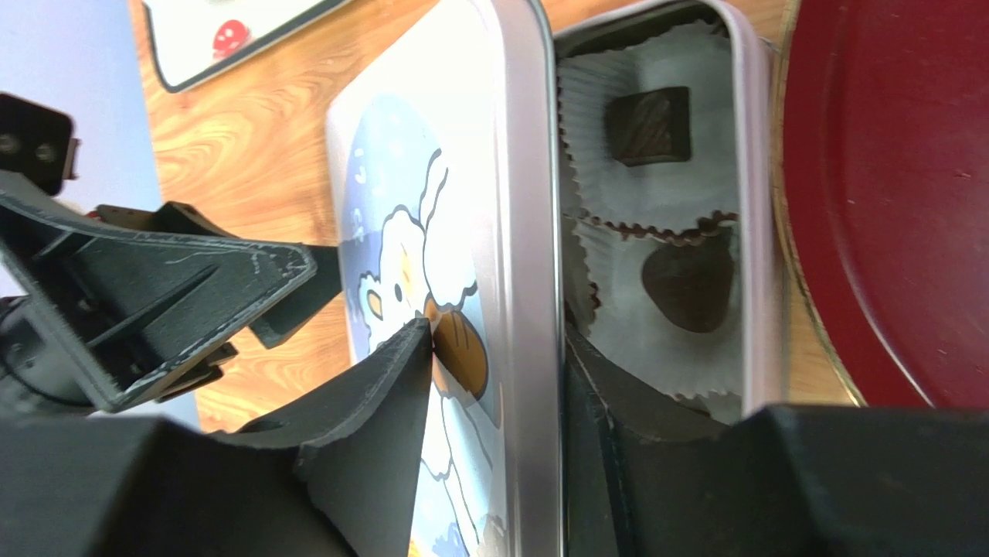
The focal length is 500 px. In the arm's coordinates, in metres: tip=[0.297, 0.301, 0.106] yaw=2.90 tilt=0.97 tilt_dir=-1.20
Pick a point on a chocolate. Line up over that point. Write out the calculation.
Chocolate: pixel (647, 117)
Going straight down, the gripper lands at: (485, 334)
Offset right in the image ≈ 0.012 m
Offset up in the image ≈ 0.071 m
Image right, in the arm's axes = (cos(yaw), sin(yaw)) = (cos(2.90), sin(2.90)) = (-0.971, 0.239)
Image up, in the arm's axes = (-sin(yaw), cos(yaw)) = (-0.239, -0.971)
Move = offset right × image right + offset up × image up = 0.012 × (-0.971, 0.239) + 0.071 × (-0.239, -0.971) = (-0.029, -0.066) m
Target = tip + move = (0.297, 0.301) + (-0.029, -0.066) = (0.268, 0.235) m
Distance to move = √((-0.029)² + (-0.066)²) = 0.072 m
Already lined up (within 0.02 m)? 0.072 ≥ 0.02, so no
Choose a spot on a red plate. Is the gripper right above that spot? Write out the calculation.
Red plate: pixel (887, 78)
Going straight down, the gripper lands at: (485, 334)
Offset right in the image ≈ 0.086 m
Offset up in the image ≈ 0.075 m
Image right, in the arm's axes = (cos(yaw), sin(yaw)) = (cos(2.90), sin(2.90)) = (-0.971, 0.239)
Image up, in the arm's axes = (-sin(yaw), cos(yaw)) = (-0.239, -0.971)
Move = offset right × image right + offset up × image up = 0.086 × (-0.971, 0.239) + 0.075 × (-0.239, -0.971) = (-0.101, -0.052) m
Target = tip + move = (0.297, 0.301) + (-0.101, -0.052) = (0.196, 0.249) m
Distance to move = √((-0.101)² + (-0.052)²) = 0.114 m
Lined up (within 0.02 m)? 0.114 ≥ 0.02, so no
